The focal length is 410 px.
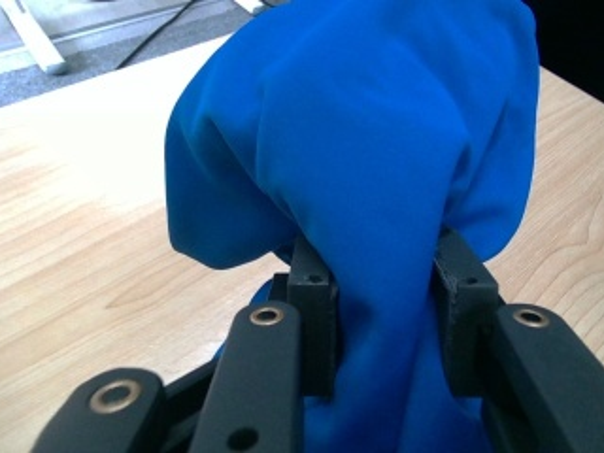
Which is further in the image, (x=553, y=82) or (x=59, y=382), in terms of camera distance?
(x=553, y=82)

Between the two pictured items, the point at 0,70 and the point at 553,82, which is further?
the point at 0,70

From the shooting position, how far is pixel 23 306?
0.248m

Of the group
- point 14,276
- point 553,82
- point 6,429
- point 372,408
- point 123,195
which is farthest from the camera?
point 553,82

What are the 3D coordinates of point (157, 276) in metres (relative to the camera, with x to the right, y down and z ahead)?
(-0.089, 0.031, 0.262)

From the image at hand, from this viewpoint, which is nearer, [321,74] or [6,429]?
[321,74]

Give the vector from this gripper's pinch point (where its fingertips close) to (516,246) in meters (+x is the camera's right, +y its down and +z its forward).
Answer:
(0.137, 0.008, 0.176)

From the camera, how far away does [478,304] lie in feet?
0.235

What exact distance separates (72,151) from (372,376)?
32.0cm

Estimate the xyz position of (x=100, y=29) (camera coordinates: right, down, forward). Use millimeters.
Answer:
(-750, -742, 1594)

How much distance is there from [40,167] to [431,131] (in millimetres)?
319

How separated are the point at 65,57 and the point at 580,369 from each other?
1763 millimetres

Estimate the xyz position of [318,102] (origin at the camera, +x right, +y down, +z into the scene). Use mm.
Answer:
(3, -22, 74)

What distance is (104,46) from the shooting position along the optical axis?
154.7 centimetres

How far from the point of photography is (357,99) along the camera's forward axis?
0.074m

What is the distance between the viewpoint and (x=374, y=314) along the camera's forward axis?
0.074 m

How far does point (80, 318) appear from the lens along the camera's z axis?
24.5cm

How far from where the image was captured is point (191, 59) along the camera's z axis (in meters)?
0.398

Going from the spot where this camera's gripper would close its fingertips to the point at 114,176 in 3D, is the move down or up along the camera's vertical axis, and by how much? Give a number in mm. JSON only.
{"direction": "up", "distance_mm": 43}

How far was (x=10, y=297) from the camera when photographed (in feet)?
0.823

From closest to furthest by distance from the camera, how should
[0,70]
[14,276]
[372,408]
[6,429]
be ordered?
[372,408], [6,429], [14,276], [0,70]

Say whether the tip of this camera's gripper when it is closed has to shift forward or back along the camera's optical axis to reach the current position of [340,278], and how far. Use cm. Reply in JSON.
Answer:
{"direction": "back", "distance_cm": 3.4}

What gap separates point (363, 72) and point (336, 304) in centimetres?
4.4

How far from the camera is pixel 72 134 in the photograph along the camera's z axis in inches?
13.02

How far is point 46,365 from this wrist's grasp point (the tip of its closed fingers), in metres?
0.207

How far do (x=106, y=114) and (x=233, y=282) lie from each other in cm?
19.2

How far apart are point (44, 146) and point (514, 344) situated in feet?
1.161
